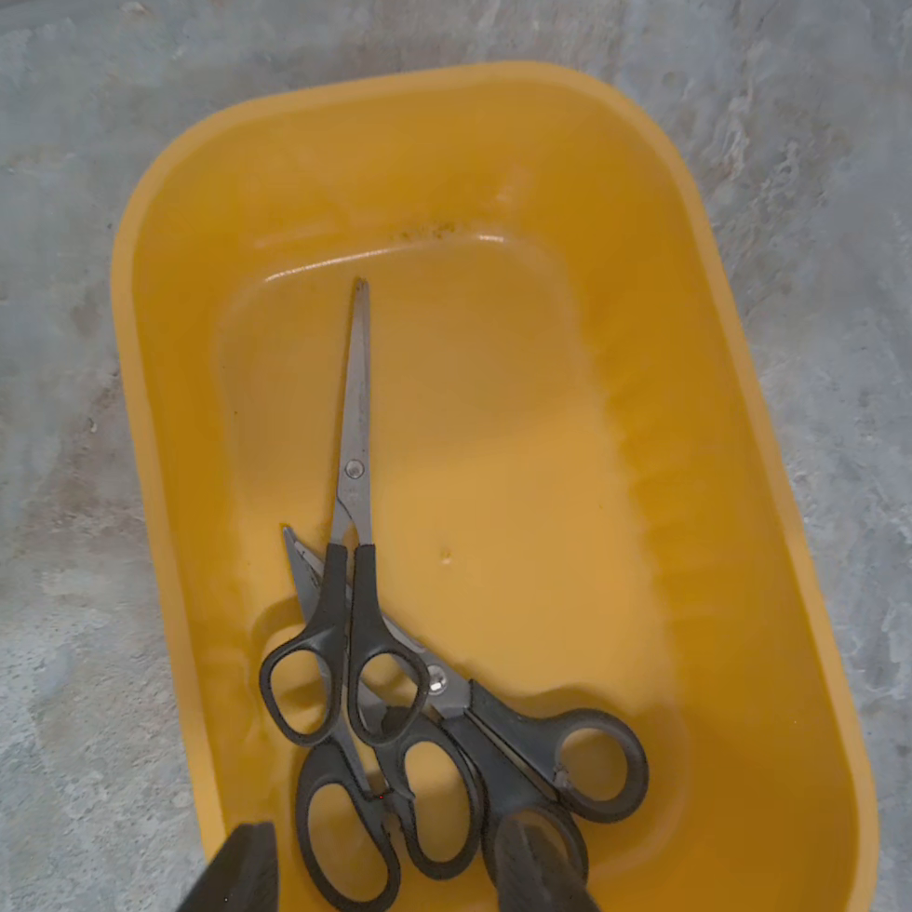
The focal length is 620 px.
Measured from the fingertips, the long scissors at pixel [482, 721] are 11 cm away.
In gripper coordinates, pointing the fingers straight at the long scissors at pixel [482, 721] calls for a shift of 3 cm right and 7 cm down.
